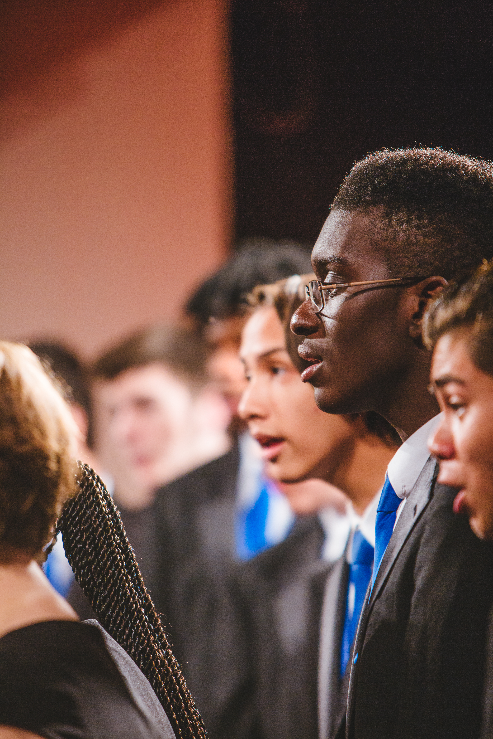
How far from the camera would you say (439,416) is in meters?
2.14

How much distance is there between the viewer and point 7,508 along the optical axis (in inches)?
88.0

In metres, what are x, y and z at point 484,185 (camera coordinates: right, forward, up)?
(0.33, 2.20, 0.26)

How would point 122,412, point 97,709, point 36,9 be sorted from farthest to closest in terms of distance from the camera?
1. point 36,9
2. point 122,412
3. point 97,709

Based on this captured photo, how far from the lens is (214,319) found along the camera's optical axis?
607cm

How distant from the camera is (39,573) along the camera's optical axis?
7.53 ft

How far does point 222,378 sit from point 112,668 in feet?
13.3

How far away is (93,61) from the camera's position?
844 cm

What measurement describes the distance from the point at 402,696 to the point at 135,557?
0.71 meters

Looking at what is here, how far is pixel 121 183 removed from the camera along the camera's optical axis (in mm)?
8555

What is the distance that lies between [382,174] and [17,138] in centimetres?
681

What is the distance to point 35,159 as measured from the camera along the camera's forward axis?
8750mm

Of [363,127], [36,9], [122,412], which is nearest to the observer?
[363,127]

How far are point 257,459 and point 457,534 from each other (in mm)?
4526

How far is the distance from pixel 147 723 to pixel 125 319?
6.74m

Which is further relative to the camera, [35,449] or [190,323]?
[190,323]

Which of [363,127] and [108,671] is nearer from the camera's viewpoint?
[108,671]

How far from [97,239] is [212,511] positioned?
2.68 metres

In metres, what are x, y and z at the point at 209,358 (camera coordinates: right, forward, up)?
(-0.15, 6.34, 0.05)

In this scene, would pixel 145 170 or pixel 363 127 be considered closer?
pixel 363 127

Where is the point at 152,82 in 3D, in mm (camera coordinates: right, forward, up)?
(-485, 8180, 1485)

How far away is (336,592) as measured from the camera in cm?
318

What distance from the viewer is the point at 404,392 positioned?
221 cm
